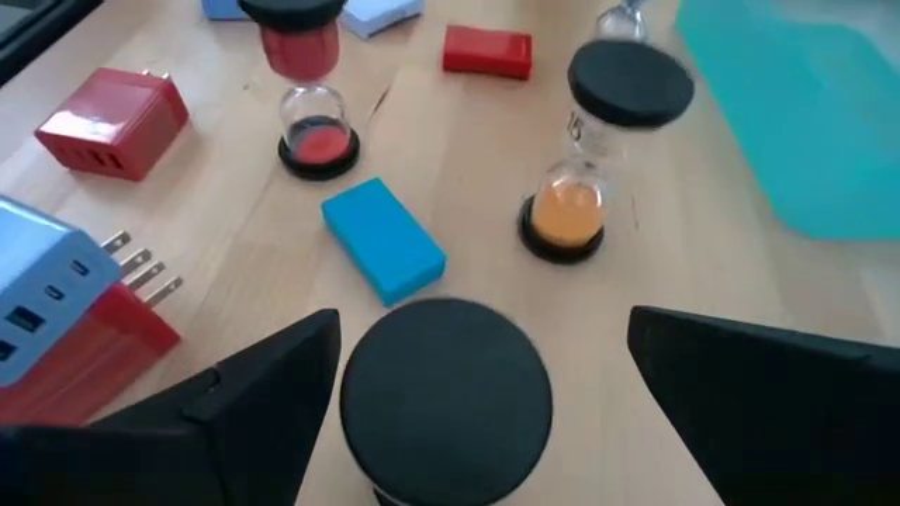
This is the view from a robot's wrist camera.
### Tapping the orange-sand hourglass @ (566,215) on its left side as the camera sees it: will that move the orange-sand hourglass @ (566,215) away from the red-sand hourglass @ (317,130)?
[A] no
[B] yes
B

### Scanning this photo from bottom to top, which of the flat bright-blue block @ (383,239) or the red-sand hourglass @ (317,130) do you reach last?
[A] the red-sand hourglass
[B] the flat bright-blue block
A

### To line the red-sand hourglass @ (317,130) up horizontally with the orange-sand hourglass @ (566,215) in the image, which way should it slide, left or right?
[A] left
[B] right
B

